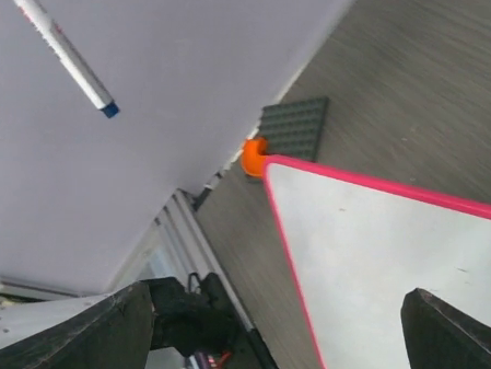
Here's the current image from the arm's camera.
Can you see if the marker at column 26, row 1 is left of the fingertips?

yes

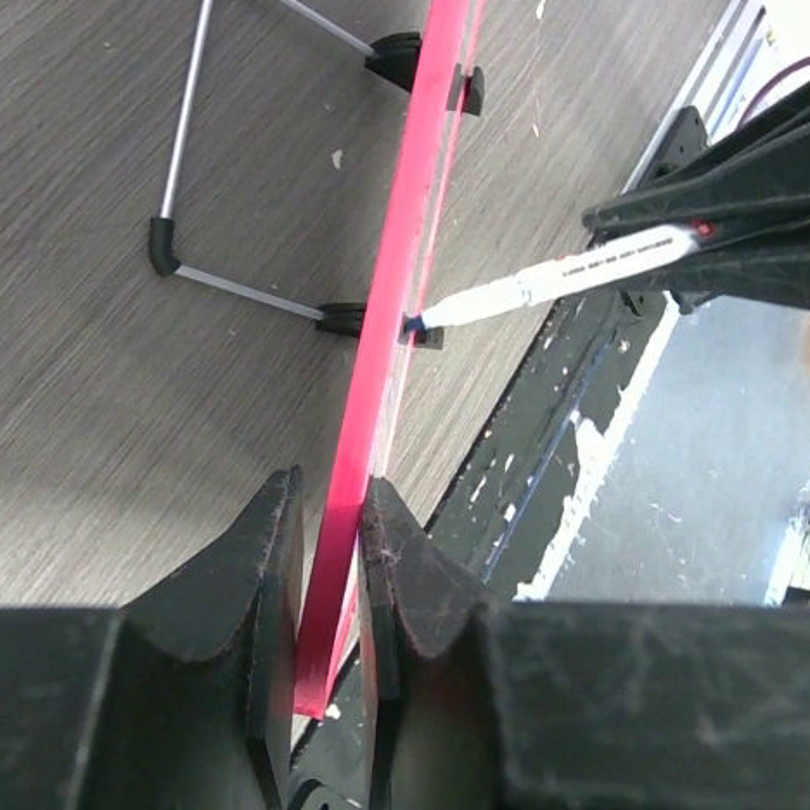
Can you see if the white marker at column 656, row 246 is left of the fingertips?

no

